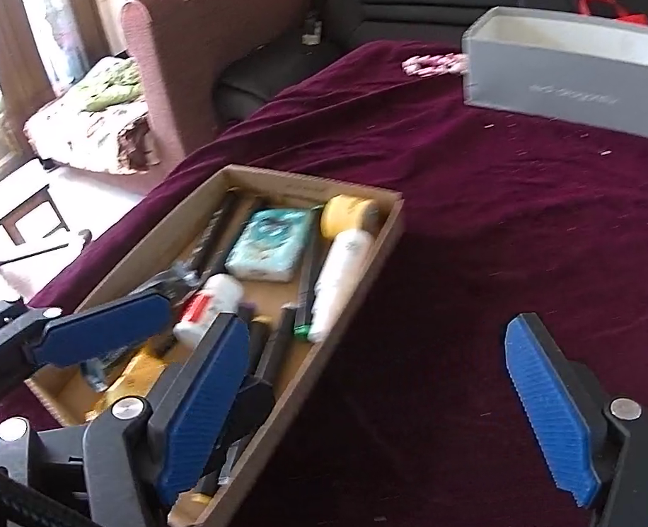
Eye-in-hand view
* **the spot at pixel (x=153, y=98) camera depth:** 135.5 cm
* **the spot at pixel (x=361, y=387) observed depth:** 28.0 cm
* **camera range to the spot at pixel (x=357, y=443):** 25.3 cm
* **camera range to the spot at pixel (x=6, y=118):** 228.5 cm
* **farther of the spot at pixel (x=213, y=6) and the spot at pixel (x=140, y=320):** The spot at pixel (x=213, y=6)
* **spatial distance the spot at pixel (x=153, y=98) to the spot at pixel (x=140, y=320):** 143.6 cm
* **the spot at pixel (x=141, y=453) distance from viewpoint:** 7.3 cm
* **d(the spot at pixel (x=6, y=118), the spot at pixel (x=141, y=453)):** 324.2 cm
